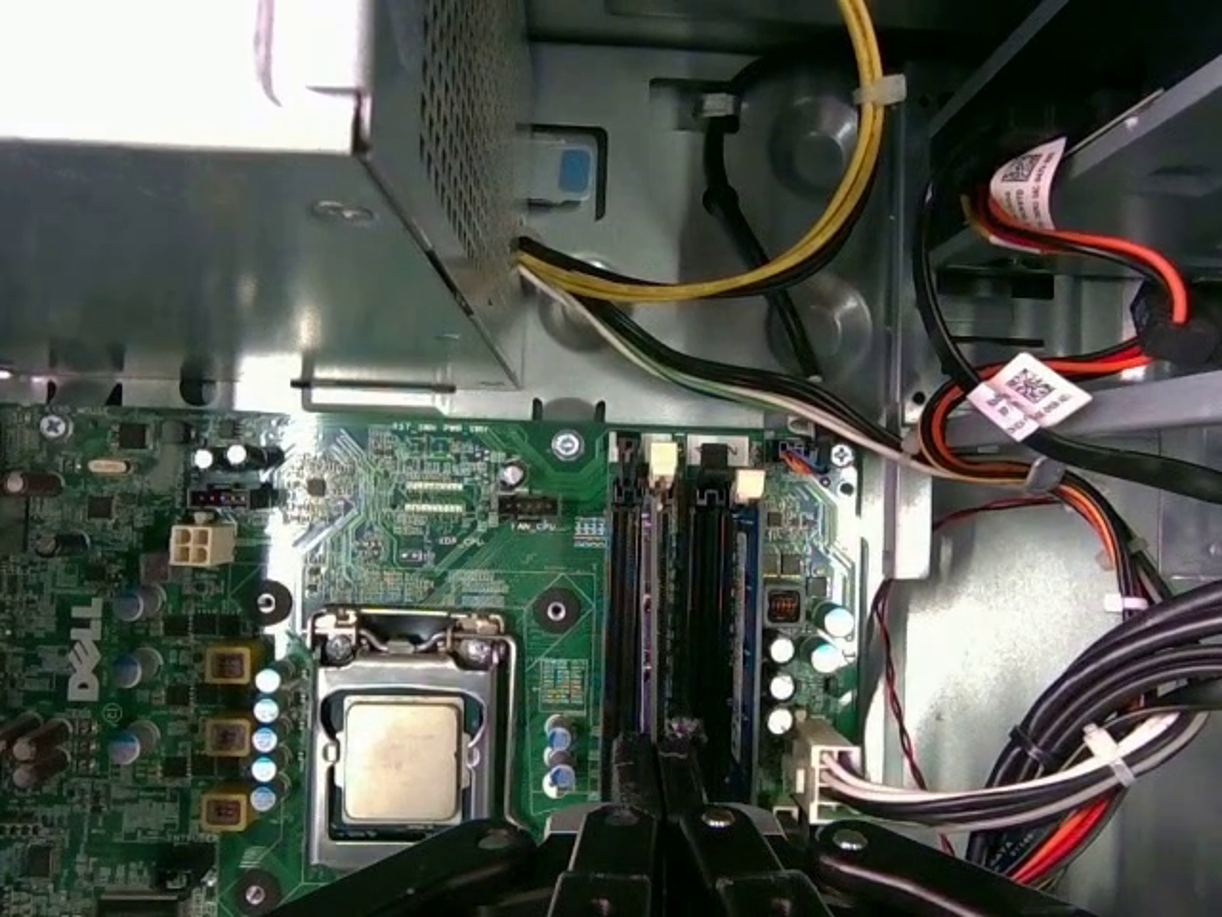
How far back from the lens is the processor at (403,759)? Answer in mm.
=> 193 mm.
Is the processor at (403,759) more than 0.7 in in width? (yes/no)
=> Yes.
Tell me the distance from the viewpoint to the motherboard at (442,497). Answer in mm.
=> 201 mm.
